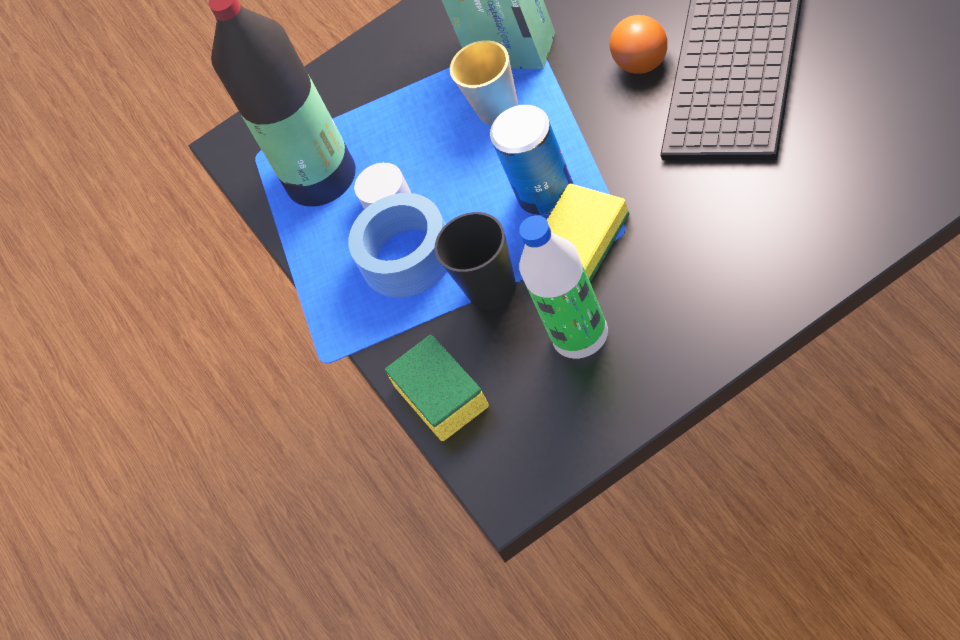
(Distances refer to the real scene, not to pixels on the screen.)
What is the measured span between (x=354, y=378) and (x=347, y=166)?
83.1 cm

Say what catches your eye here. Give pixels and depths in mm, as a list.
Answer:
- bottle [280,104]: 2193 mm

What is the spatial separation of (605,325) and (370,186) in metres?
0.346

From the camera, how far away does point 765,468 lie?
282.3 cm

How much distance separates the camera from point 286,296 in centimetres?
324.0

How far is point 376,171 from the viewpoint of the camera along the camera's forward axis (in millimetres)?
2294

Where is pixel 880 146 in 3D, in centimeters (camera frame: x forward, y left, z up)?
(216.2, -43.4, 18.8)

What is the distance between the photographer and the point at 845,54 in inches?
88.42

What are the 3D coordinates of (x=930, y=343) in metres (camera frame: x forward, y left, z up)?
(2.861, -0.645, -0.034)

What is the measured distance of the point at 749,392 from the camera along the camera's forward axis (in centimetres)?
289.9

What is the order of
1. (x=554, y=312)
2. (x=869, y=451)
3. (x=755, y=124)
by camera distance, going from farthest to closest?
(x=869, y=451) > (x=755, y=124) > (x=554, y=312)

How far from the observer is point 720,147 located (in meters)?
2.204

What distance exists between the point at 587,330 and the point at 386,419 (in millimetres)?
1010

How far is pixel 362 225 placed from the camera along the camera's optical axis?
2.238 meters

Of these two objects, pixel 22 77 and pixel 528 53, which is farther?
pixel 22 77

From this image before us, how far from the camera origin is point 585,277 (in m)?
2.044

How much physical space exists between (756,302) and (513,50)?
460 millimetres

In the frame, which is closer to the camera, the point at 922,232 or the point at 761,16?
the point at 922,232
